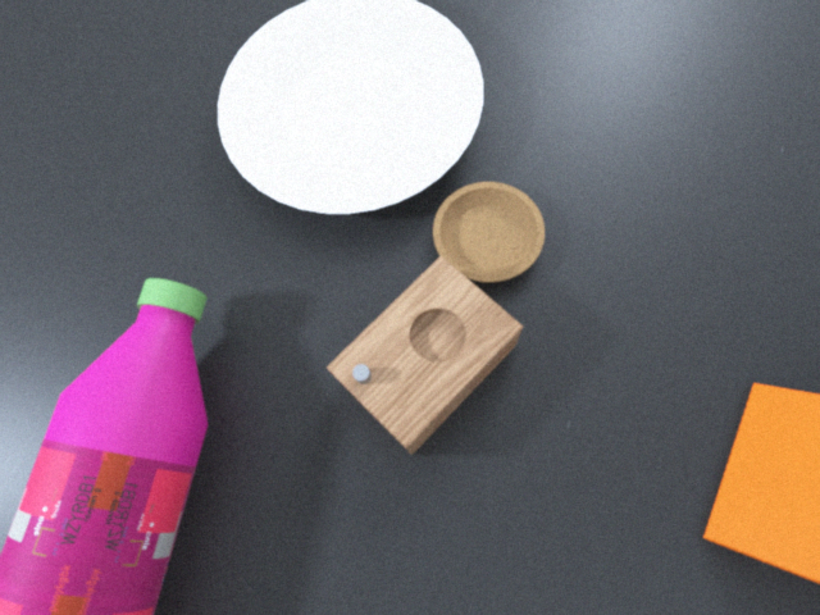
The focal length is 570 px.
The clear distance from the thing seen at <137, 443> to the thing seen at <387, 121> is 2.6 inches.
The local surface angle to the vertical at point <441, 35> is 59°.
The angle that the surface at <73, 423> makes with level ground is 12°.
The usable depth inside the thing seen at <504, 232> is 0.3 inches.
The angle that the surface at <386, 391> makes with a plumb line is 90°.
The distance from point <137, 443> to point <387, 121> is 8.9 inches.
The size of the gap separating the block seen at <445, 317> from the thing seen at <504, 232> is 0.2 inches.
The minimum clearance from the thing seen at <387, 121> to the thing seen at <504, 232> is 0.5 inches.
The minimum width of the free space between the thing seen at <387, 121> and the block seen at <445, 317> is 1.7 inches.
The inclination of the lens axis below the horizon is 71°.
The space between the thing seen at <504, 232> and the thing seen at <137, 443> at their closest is 4.8 inches.
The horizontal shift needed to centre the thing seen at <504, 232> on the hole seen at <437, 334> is 2.8 inches.
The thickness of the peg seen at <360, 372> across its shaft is 0.3 inches.
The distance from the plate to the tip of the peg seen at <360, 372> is 0.4 inches.
